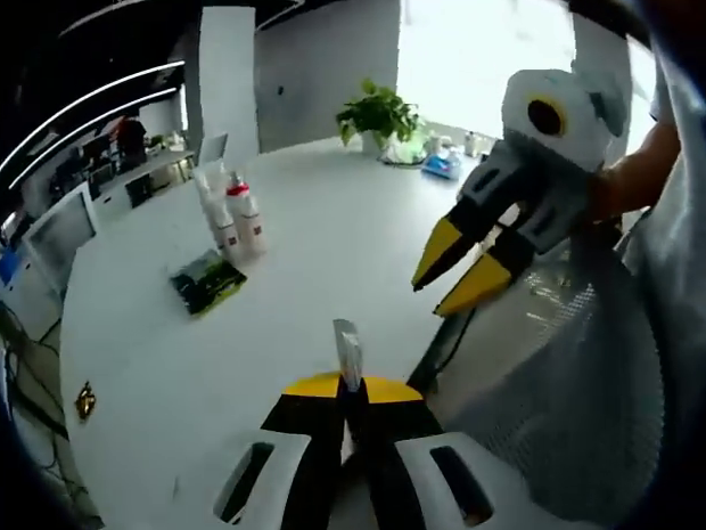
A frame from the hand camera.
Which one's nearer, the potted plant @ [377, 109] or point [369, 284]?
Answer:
Should be point [369, 284].
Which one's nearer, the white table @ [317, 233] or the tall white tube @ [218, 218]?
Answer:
Should be the tall white tube.
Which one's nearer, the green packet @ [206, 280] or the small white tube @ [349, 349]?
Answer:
Should be the small white tube.
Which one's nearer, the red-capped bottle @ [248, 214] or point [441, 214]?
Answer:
Should be the red-capped bottle @ [248, 214].
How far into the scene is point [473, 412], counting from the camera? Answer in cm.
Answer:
Its depth is about 19.7 cm.
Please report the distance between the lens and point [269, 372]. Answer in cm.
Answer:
That's 25.0 cm.
